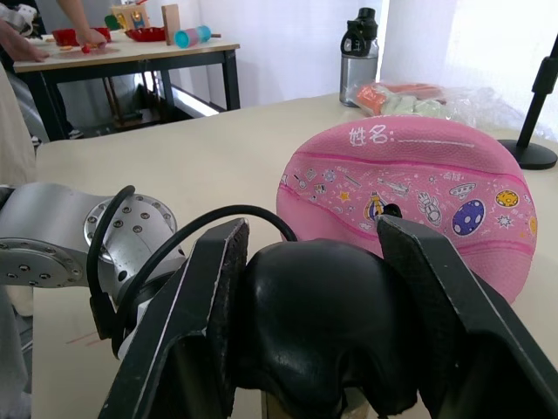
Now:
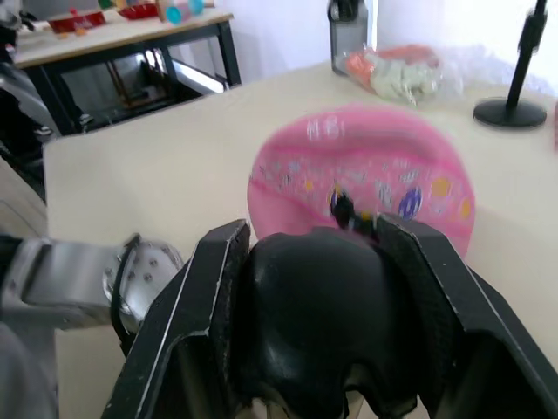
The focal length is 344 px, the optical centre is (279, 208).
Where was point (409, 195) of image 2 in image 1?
[464, 209]
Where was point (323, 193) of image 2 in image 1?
[361, 205]
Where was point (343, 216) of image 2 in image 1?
hidden
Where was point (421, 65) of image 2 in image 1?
[432, 101]
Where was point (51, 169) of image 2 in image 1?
[42, 171]
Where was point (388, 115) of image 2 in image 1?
[440, 125]
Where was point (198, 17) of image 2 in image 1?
[205, 44]
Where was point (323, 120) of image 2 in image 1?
[368, 128]
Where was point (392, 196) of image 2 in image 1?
[442, 211]
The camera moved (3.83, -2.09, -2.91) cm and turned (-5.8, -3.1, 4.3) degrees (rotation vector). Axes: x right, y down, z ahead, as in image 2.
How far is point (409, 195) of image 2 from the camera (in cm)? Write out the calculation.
Match in image 1: (464, 209)
Lens distortion: small
Without the rotation = (464, 209) rotated by (5.8, 3.1, -4.3) degrees = (488, 158)
Disparity in x = 488 − 409 = 79 px
Pixels from centre = 488 − 279 = 209 px
Depth = (focal length × move right − pixels from centre × move ahead) ÷ disparity = (344 × 3.83 − 209 × (-2.91)) ÷ 79 = (1317.52 − (-608.19)) ÷ 79 = 1925.71 ÷ 79 = 24.4 cm
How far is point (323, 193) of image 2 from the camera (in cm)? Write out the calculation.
Match in image 1: (361, 205)
Lens distortion: small
Without the rotation = (361, 205) rotated by (5.8, 3.1, -4.3) degrees = (380, 163)
Disparity in x = 380 − 323 = 57 px
Pixels from centre = 380 − 279 = 101 px
Depth = (focal length × move right − pixels from centre × move ahead) ÷ disparity = (344 × 3.83 − 101 × (-2.91)) ÷ 57 = (1317.52 − (-293.91)) ÷ 57 = 1611.43 ÷ 57 = 28.3 cm
